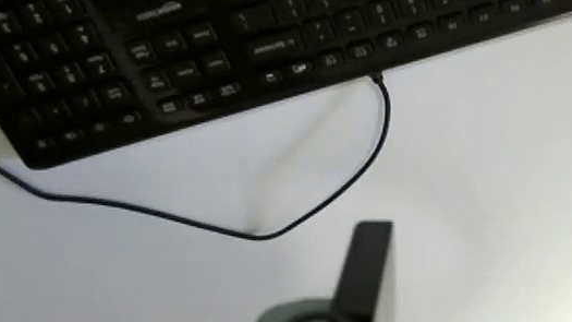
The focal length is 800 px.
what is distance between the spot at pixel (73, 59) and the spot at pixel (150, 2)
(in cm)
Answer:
Roughly 6.1 cm.
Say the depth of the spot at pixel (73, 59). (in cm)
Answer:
Looks like 50.4 cm.
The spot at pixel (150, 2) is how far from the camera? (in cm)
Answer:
The spot at pixel (150, 2) sits about 47.9 cm away.
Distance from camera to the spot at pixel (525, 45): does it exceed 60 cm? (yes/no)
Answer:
no
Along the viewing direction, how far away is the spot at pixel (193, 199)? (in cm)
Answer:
57.6 cm.
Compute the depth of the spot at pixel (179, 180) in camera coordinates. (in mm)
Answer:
Roughly 569 mm from the viewpoint.
